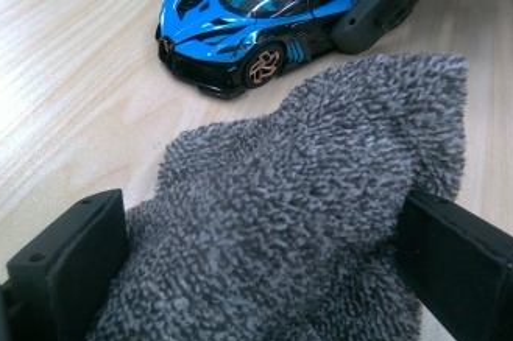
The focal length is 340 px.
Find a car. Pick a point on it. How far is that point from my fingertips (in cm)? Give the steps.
Where the fingertips would meet: at (255, 209), depth ~ 11.4 cm
Car: at (231, 42), depth ~ 14.5 cm
Forward = object depth - fingertip depth = 14.5 - 11.4 = 3.1 cm
Right of the fingertips ~ -0.7 cm
Down from the fingertips ~ -7.0 cm
Straight-line distance = sqrt(forward**2 + right**2 + down**2) = sqrt(3.1**2 + (-0.7)**2 + (-7.0)**2) = 7.7 cm
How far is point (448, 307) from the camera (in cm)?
7.0
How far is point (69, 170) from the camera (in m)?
0.132
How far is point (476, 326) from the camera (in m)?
0.064
